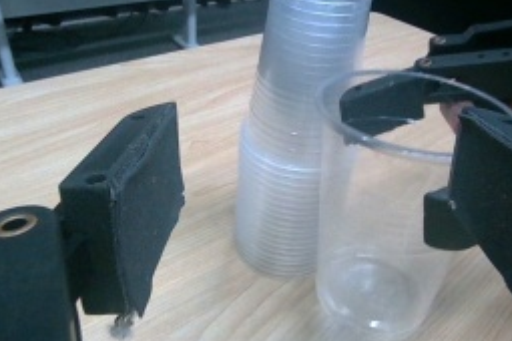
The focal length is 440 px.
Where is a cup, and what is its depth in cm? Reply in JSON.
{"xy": [382, 269], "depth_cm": 16.1}
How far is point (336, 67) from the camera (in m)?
0.21
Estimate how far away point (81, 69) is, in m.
1.74
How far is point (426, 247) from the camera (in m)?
0.15
